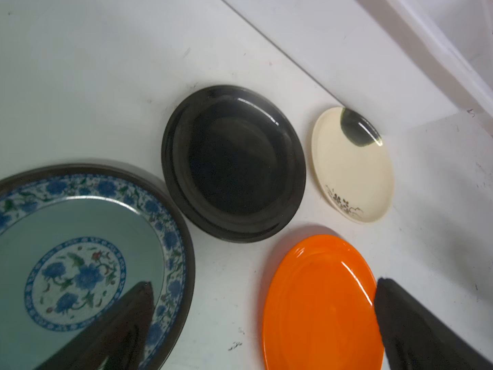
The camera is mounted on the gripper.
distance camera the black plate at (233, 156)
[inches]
9.3 in

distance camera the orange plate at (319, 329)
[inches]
9.1 in

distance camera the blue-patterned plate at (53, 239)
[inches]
6.1 in

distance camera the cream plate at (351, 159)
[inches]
12.7 in

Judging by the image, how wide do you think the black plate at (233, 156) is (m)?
0.146 m

